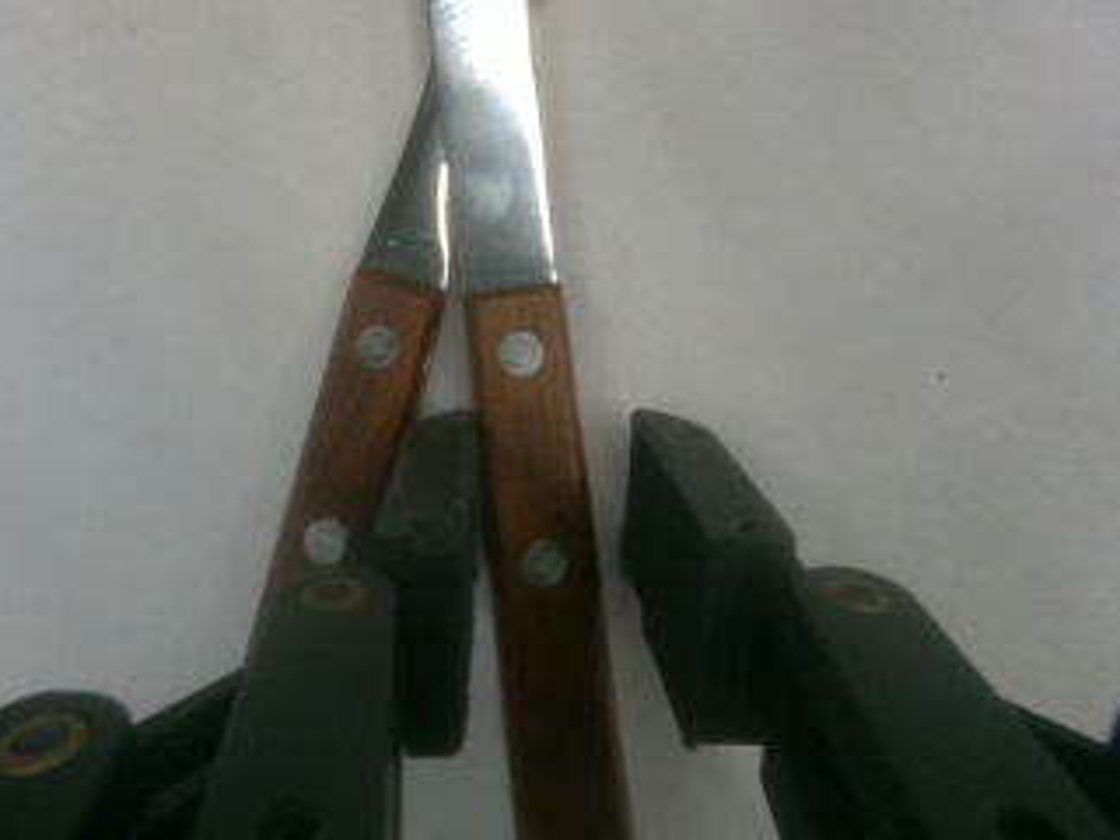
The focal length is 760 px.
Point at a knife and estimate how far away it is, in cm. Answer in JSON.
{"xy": [565, 764], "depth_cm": 8.3}
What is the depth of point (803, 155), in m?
0.11
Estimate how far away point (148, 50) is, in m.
0.12
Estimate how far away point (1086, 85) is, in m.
0.11
